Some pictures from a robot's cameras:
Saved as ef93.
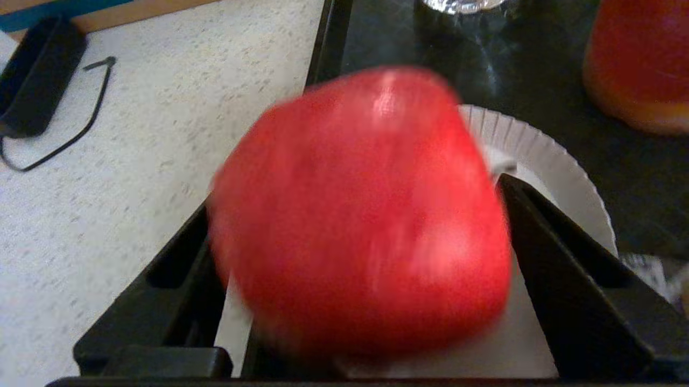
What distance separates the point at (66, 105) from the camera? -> 24.7 centimeters
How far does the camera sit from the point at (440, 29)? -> 17.7 centimeters
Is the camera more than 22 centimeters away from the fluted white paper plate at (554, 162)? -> no
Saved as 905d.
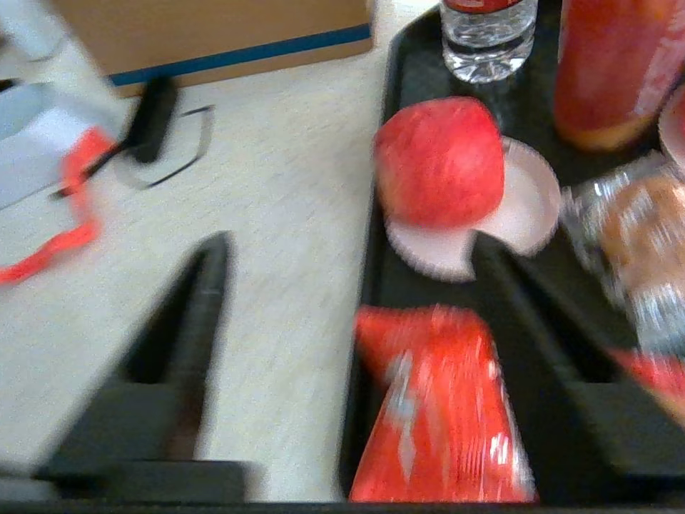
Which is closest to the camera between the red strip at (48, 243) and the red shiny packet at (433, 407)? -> the red shiny packet
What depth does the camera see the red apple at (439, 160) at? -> 24.6 centimeters
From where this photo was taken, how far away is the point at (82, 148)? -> 41.6 centimeters
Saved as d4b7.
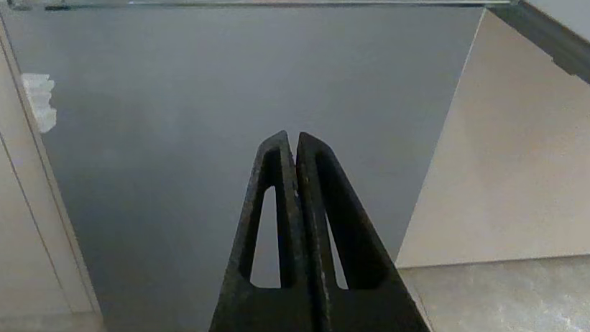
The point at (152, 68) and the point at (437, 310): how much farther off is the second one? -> 54.9 centimeters
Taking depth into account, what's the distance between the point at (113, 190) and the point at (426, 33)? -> 52.1 centimeters
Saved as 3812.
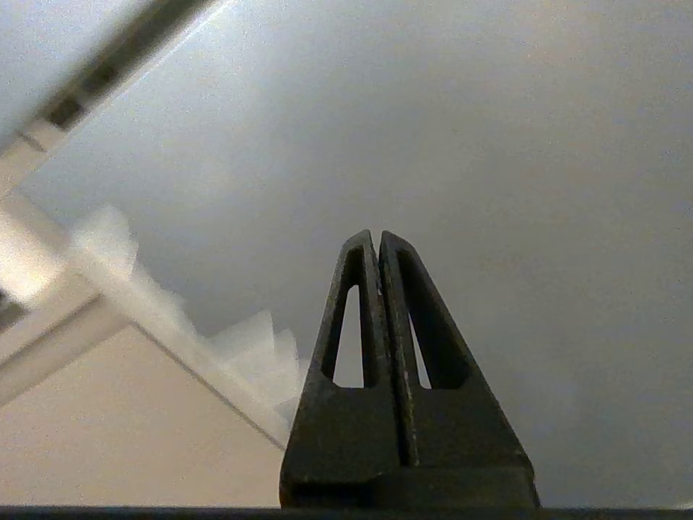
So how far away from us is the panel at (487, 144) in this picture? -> 22.8 centimeters
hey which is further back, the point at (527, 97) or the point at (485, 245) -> the point at (485, 245)
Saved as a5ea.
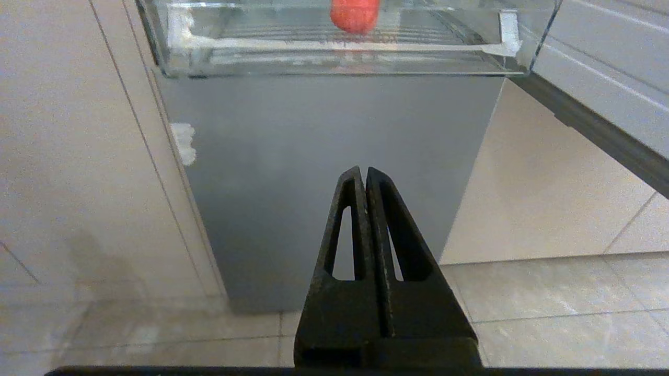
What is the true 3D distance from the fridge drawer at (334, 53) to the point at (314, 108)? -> 18.1 centimeters
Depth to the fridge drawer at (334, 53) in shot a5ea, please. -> 42.4 centimeters
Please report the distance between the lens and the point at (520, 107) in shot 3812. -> 22.2 centimeters
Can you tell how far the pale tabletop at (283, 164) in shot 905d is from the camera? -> 37.2 centimeters
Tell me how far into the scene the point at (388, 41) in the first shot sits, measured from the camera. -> 18.3 centimeters
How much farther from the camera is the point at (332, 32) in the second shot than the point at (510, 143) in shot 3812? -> 17.2 centimeters
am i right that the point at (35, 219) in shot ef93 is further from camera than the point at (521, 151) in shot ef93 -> yes
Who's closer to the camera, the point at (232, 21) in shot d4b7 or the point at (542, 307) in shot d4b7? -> the point at (232, 21) in shot d4b7
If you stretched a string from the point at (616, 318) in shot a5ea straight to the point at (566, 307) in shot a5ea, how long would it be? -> 14.6 centimeters
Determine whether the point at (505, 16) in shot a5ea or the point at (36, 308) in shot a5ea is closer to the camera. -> the point at (505, 16) in shot a5ea
